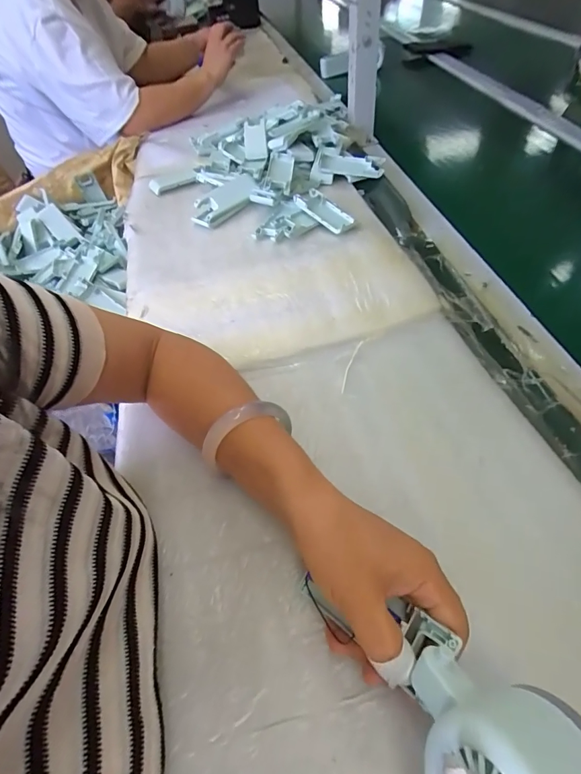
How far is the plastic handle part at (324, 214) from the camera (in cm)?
56.7
